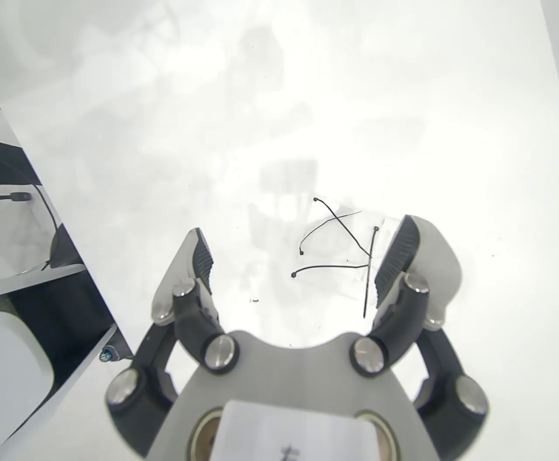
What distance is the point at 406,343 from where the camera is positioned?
61 mm

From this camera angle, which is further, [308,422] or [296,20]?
[296,20]

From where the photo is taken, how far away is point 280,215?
0.237m

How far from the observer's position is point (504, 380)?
0.236 metres

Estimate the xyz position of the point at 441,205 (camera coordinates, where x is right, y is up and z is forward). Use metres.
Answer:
(0.162, 0.011, 0.217)

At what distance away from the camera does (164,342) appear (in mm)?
74

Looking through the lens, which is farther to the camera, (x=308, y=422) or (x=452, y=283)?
(x=452, y=283)

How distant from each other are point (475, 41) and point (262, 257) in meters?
0.321

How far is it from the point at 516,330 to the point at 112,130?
54.2 centimetres

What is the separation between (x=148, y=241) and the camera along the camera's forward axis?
258 millimetres

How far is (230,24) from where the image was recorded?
21.5cm

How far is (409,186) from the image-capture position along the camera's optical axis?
21.8 centimetres

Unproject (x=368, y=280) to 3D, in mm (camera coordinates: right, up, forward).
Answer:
(88, -80, 237)

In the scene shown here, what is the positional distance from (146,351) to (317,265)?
18.9 cm

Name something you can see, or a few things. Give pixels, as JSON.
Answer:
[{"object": "straight tie", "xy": [366, 298]}]

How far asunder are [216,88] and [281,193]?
0.142m

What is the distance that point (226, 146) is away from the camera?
23.2 cm

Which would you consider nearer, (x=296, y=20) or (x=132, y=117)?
(x=296, y=20)
